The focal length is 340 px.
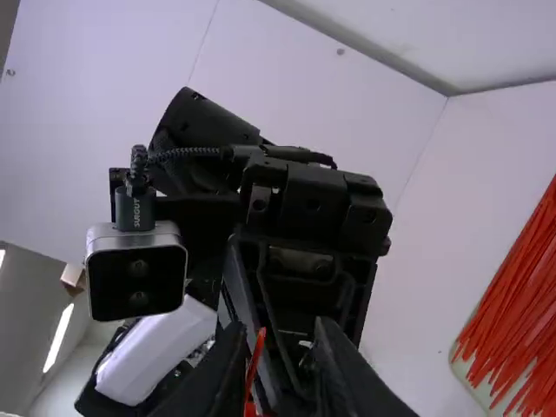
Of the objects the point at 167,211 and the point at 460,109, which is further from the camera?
the point at 460,109

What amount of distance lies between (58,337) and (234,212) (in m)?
5.183

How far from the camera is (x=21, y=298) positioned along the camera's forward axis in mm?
3300

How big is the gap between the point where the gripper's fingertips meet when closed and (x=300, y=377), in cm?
2.7

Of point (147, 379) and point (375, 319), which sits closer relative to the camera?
point (147, 379)

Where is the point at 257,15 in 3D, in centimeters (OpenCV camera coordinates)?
(-4.9, -44.7, 76.6)

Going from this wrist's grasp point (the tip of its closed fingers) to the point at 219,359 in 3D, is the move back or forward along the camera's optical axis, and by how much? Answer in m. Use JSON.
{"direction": "back", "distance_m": 0.026}

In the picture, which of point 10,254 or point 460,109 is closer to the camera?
point 460,109

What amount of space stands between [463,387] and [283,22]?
794 millimetres

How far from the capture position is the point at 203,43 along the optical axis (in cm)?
76.9

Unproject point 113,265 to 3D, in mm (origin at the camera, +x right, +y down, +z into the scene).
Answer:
(-71, 23, 145)

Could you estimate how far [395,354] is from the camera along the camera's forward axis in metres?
0.676

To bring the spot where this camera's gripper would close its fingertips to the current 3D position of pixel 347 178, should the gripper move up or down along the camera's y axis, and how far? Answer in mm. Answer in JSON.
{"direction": "up", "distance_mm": 50}

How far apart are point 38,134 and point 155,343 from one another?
0.716 m

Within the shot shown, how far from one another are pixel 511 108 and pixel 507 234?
0.264m

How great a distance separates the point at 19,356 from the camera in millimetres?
3504

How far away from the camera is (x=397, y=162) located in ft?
2.858

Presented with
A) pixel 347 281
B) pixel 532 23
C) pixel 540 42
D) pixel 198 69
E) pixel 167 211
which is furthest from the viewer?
pixel 198 69

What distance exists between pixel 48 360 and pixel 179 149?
5.169 meters

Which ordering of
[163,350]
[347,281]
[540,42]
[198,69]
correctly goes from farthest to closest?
[198,69], [540,42], [163,350], [347,281]

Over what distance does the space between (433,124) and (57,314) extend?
4.494 metres

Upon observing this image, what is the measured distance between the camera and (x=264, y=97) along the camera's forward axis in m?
0.808

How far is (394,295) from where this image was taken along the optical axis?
753 mm

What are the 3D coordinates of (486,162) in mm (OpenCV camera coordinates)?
(393, -94, 642)

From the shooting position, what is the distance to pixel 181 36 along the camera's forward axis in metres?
0.761

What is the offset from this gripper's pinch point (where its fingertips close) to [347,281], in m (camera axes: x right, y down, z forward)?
(0.028, -0.006, 0.047)

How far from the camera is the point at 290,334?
0.131 meters
